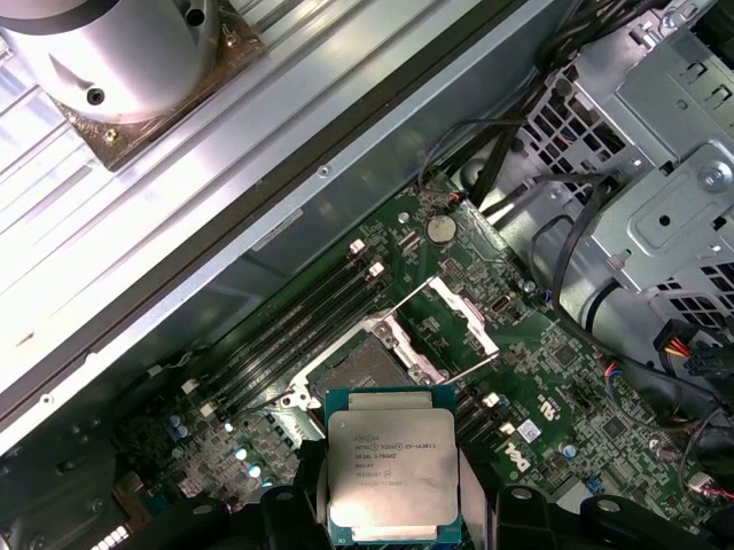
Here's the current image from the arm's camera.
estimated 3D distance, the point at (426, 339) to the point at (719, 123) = 21.0 cm.
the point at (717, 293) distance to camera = 27.3 cm.
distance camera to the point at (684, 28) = 24.0 cm.
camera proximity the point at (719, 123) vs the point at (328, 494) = The point at (328, 494).
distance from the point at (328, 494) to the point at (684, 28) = 28.9 cm.
